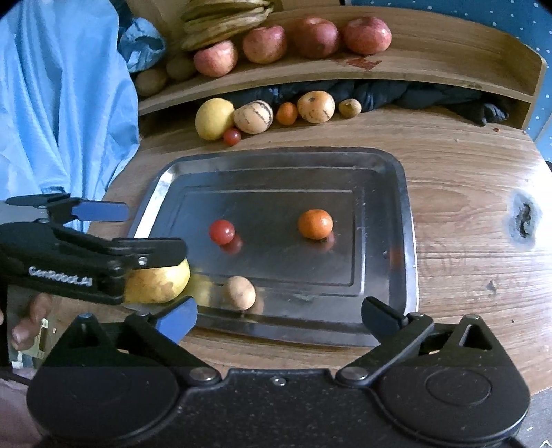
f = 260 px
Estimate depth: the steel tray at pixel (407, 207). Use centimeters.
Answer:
approximately 21.7 centimeters
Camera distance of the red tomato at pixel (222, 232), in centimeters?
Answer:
approximately 24.2 centimeters
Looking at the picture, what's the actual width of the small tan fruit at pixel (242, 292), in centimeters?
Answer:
approximately 2.1 centimeters
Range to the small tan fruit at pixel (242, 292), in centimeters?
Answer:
approximately 20.3 centimeters
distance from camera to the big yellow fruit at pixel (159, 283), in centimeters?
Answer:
approximately 20.2 centimeters
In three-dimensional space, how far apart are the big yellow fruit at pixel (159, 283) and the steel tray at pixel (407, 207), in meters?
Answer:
approximately 0.233 meters
